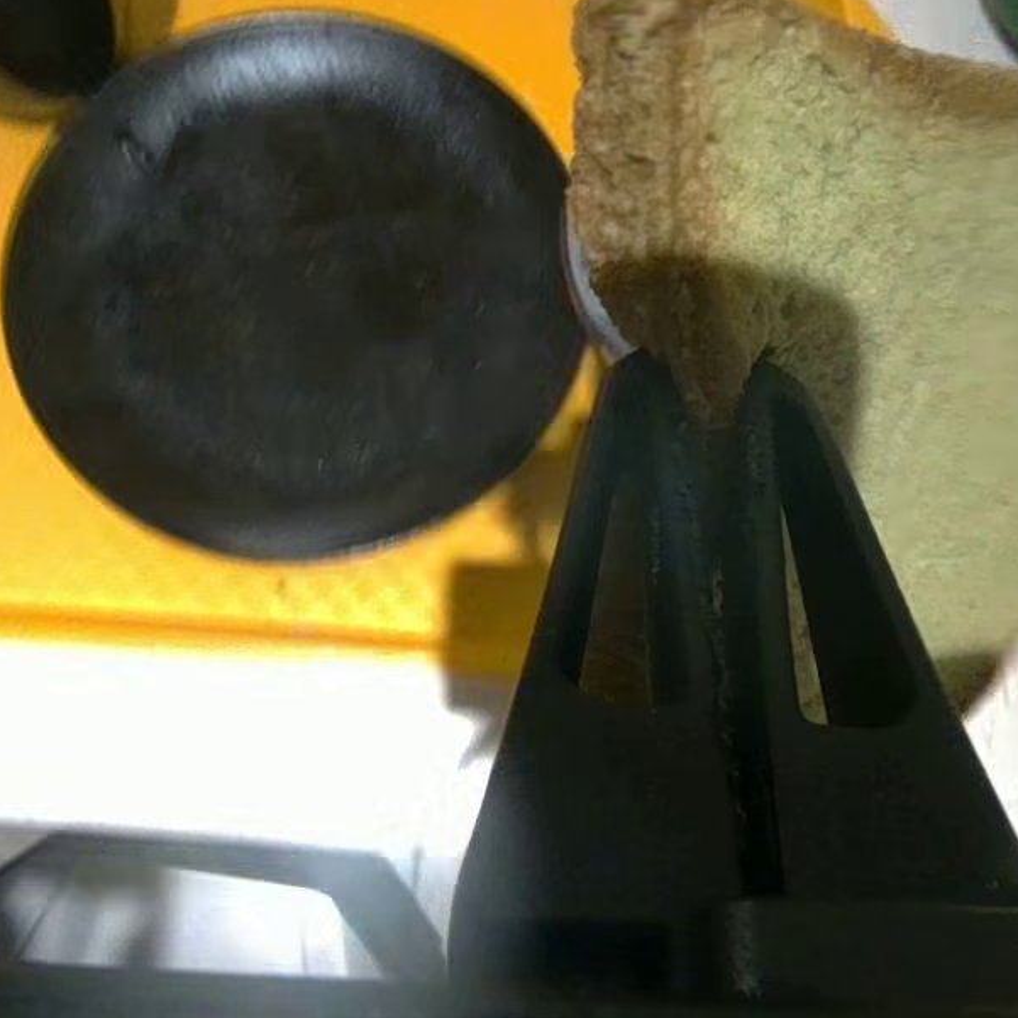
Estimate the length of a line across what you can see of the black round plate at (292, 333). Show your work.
Real size ≈ 19.2 cm
Edges: (260, 18), (315, 556)
Apparent size = √((315 - 260)² + (556 - 18)²) = 541 px
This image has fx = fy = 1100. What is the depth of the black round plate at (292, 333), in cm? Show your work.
Depth = focal length · real size / apparent size = 1100 · 19.2 / 541 = 39.0 cm
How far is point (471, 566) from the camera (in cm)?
37.8
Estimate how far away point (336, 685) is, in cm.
36.7
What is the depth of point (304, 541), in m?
0.35
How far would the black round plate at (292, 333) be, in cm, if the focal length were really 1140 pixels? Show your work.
Depth = focal length · real size / apparent size = 1140 · 19.2 / 541 = 40.5 cm
